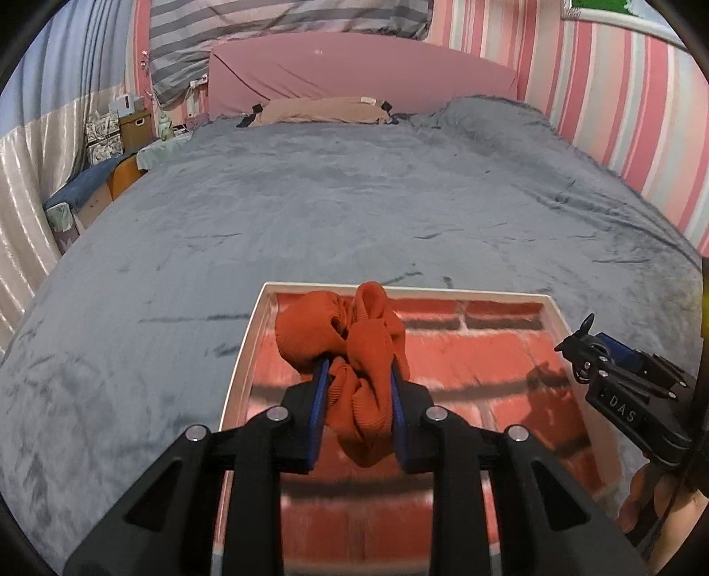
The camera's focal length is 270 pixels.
Query: Please report the distance between the lens and the spot at (406, 63).
Result: roughly 117.2 cm
Query: Could you check if the spot at (353, 405) is closer to the camera than 6 cm? True or false?
Result: false
Query: Pick the farther one: the spot at (494, 219) or the spot at (146, 340).
Result: the spot at (494, 219)
Query: Tell me the distance from the viewpoint to the spot at (329, 211).
Result: roughly 43.8 cm
Query: How far apart are the spot at (419, 219) and the spot at (494, 219) in real space, point to point?
Result: roughly 17.1 cm
Query: Tell me how far it is between the spot at (355, 206) and the spot at (329, 211).
Result: roughly 4.7 cm
Query: From the camera, how far is the spot at (355, 206)?
Result: roughly 45.3 cm
Query: Estimate the distance between the camera and the spot at (419, 219).
Result: roughly 43.5 cm
